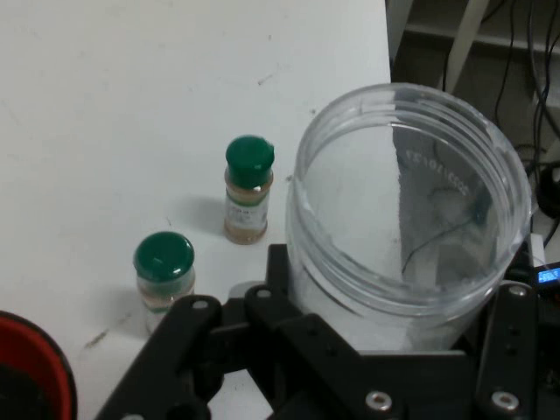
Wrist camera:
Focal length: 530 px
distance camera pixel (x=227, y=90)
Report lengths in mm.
Approximately 568 millimeters
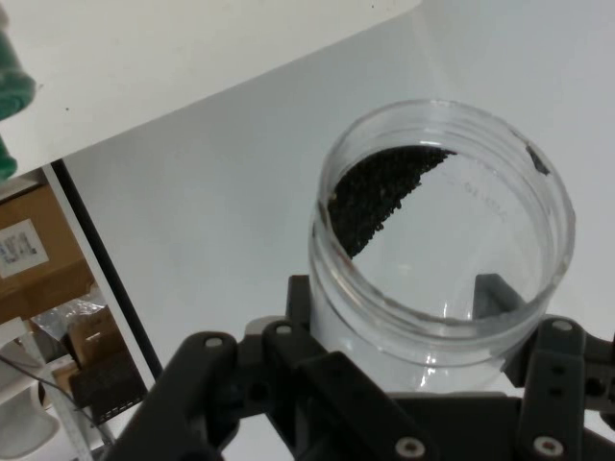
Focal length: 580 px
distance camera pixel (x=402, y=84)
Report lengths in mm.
Approximately 1070 millimeters
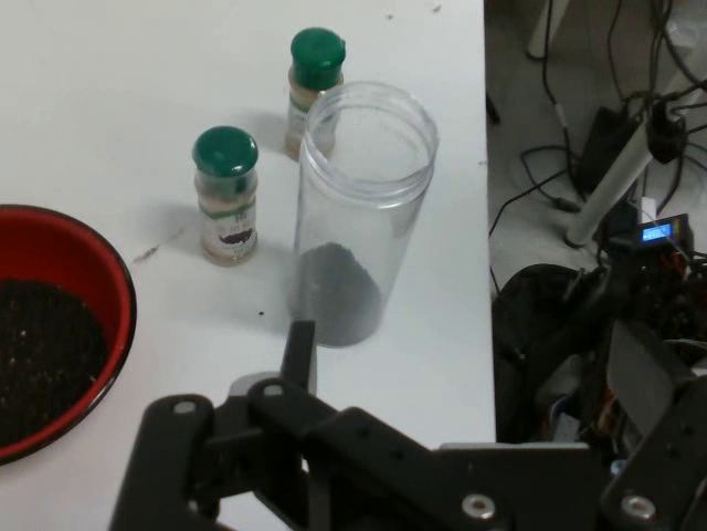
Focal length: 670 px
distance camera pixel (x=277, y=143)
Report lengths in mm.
Approximately 514 millimeters
